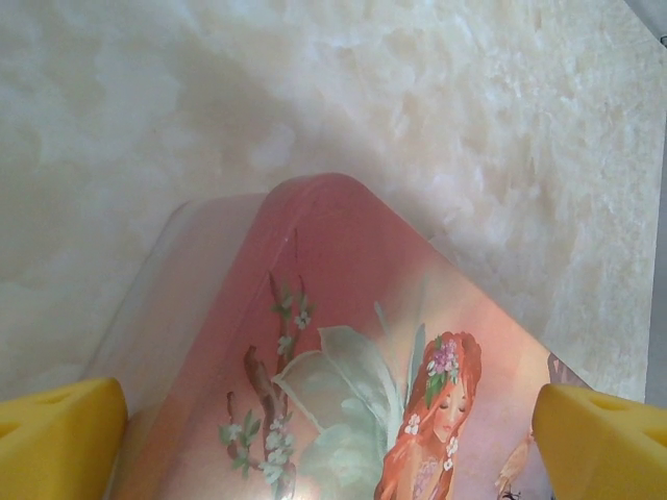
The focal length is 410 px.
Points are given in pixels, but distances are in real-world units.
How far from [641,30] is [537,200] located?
0.306 m

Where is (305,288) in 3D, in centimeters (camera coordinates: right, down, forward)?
(-0.4, 0.7, 8.6)

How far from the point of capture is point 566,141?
355 mm

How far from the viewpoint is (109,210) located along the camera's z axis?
0.455ft

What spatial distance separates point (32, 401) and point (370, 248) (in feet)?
0.249

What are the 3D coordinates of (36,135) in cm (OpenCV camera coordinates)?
(-8.9, -3.6, 12.5)

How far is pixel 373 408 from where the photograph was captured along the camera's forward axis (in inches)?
3.95

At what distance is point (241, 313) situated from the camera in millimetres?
78

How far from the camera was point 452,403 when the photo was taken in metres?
0.123

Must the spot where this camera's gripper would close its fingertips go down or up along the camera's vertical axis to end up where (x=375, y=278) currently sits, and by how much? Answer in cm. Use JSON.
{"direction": "up", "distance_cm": 2.8}

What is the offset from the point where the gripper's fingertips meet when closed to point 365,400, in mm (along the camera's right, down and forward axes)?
(8, 1, 5)

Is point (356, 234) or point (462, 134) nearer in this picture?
point (356, 234)

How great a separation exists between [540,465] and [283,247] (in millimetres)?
154

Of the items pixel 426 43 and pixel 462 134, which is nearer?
pixel 426 43

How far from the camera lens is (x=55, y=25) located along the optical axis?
126mm

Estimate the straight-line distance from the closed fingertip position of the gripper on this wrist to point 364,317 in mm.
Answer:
21

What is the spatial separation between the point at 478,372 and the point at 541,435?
0.038m

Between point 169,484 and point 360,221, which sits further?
point 360,221

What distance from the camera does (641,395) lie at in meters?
0.546

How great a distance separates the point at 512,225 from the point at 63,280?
285mm

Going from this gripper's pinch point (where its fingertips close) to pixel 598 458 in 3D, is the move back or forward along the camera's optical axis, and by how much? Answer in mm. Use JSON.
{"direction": "back", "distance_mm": 20}

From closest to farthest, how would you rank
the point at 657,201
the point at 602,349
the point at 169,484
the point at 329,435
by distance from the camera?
1. the point at 169,484
2. the point at 329,435
3. the point at 602,349
4. the point at 657,201

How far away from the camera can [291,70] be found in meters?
0.179

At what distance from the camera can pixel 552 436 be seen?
8.8 cm

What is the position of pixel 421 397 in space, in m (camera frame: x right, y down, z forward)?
(0.026, 0.039, 0.112)

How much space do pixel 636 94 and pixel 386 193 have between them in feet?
1.403

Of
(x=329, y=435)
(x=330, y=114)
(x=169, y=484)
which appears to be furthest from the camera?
(x=330, y=114)
